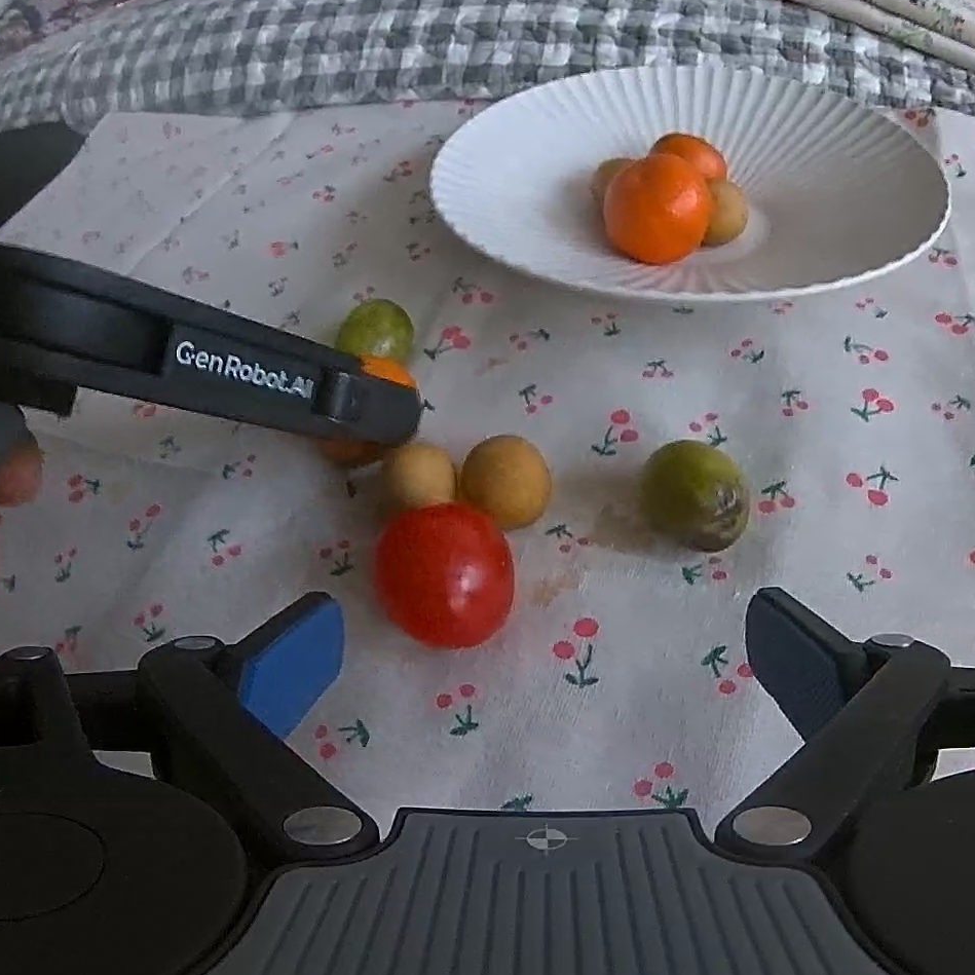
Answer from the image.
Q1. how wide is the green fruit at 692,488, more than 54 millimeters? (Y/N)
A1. N.

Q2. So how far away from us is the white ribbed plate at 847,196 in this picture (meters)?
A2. I'd estimate 0.302 meters.

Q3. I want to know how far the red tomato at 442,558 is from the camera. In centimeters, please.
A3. Roughly 18.2 centimeters.

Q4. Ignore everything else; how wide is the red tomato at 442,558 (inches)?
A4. roughly 1.4 inches

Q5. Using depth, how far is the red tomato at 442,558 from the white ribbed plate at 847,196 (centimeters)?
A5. About 23.3 centimeters.

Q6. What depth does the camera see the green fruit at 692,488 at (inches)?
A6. 7.8 inches.

